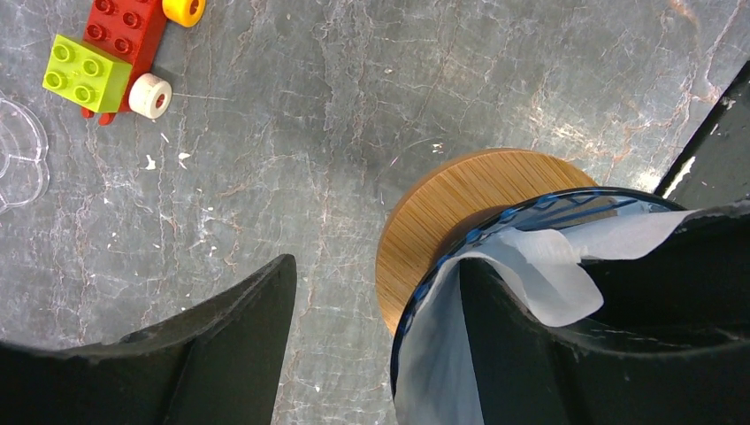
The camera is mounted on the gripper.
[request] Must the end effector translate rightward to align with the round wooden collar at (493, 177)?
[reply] yes
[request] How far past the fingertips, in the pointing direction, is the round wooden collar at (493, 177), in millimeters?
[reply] around 18 mm
